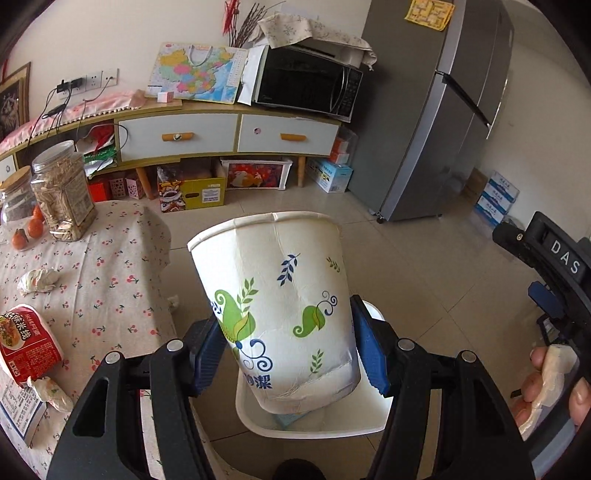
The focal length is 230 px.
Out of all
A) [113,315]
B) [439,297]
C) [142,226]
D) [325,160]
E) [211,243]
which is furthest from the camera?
[325,160]

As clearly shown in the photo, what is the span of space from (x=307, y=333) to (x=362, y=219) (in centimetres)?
107.1

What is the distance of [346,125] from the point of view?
3.578ft

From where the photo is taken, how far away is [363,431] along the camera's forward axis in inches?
7.79

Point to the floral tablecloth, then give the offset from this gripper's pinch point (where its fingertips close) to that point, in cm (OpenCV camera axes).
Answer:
(111, 281), offset (-23.8, 1.4, 9.9)

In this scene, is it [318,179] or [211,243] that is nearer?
[211,243]

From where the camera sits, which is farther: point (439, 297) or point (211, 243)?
point (439, 297)

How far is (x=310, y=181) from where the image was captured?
125.6 centimetres

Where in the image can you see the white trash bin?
[310,430]

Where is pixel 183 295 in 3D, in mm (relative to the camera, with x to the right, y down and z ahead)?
(-303, 143, 580)

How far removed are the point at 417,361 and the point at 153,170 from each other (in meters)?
1.01

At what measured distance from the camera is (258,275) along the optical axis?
0.262ft

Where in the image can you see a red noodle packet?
[26, 340]

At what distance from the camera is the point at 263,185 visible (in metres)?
1.07

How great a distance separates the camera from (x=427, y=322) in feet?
2.23

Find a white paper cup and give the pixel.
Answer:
(273, 295)

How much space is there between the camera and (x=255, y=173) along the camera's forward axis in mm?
1012

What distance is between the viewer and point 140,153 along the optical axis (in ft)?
2.19

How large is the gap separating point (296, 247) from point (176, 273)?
646mm

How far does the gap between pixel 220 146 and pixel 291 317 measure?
887 mm

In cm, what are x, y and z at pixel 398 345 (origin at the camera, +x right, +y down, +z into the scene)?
(4.0, 3.8, 7.3)

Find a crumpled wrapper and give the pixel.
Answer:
[37,281]
